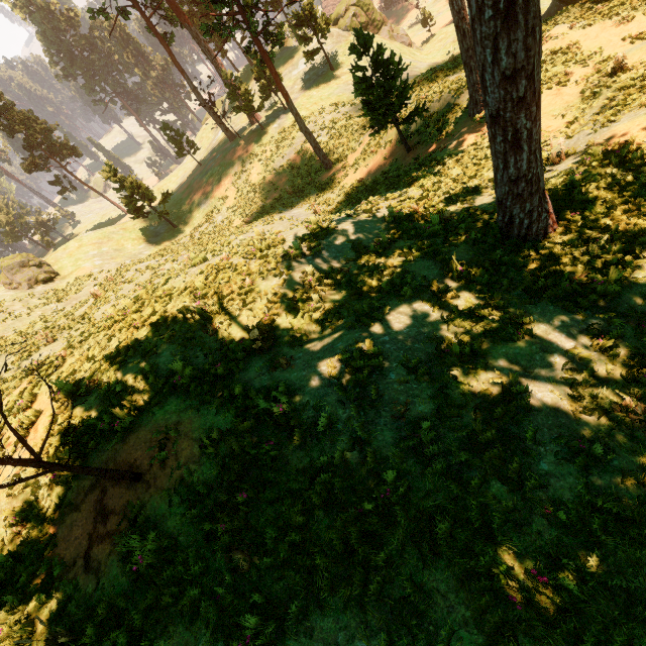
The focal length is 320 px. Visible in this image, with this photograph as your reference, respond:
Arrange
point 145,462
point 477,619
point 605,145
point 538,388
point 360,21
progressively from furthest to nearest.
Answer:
1. point 360,21
2. point 605,145
3. point 145,462
4. point 538,388
5. point 477,619

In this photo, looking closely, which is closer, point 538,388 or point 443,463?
point 443,463

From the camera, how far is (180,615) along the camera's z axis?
4.81 m

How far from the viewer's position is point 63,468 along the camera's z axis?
529cm

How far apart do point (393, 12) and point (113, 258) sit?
255ft

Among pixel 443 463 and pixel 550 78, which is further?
pixel 550 78

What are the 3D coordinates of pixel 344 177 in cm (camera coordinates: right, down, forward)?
(171, -1147, 2541)

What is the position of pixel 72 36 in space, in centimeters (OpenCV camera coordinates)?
(-5412, -6174, 6969)

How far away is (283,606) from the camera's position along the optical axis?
4.49m

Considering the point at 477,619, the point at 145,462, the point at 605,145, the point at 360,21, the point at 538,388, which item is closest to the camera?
the point at 477,619

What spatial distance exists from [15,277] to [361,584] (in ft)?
133

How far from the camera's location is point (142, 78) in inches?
3039

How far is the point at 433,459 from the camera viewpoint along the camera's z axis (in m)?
5.13

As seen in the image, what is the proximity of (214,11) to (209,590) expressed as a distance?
2373 inches

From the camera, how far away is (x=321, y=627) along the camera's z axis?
4297 millimetres

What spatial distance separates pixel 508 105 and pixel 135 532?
10.2 metres

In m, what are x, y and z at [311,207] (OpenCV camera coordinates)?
(-0.86, -8.58, 23.98)

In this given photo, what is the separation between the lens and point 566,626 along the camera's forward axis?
12.6 ft

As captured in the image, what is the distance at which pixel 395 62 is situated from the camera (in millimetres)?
15078

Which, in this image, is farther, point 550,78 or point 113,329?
point 550,78

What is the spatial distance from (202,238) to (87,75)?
248 ft

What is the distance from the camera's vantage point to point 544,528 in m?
4.39

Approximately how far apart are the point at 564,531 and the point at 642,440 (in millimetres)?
2027
